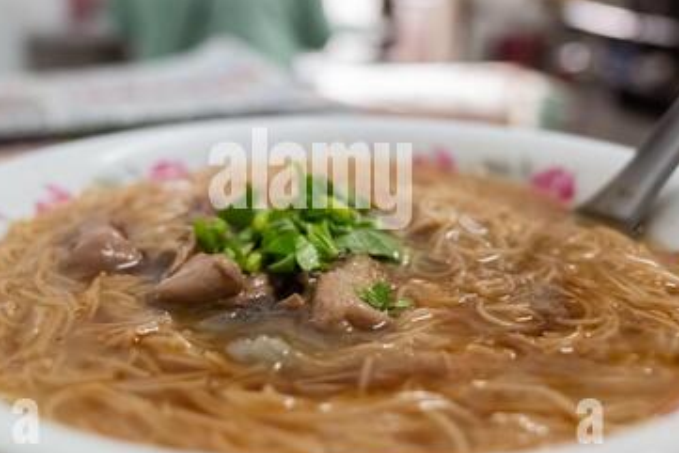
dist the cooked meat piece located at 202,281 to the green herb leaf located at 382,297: 4 cm
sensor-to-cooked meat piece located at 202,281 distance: 27 cm
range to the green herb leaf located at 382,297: 27 cm
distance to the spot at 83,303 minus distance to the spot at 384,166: -8 cm
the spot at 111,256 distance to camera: 29 cm
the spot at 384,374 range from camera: 24 cm
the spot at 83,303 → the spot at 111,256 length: 2 cm
